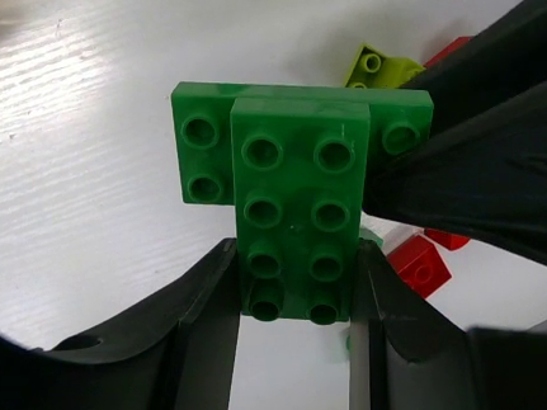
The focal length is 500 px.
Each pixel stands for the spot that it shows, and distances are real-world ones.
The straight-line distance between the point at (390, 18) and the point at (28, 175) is 22 centimetres.
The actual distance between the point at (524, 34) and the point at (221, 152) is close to 8 centimetres.
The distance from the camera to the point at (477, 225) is 12 centimetres.
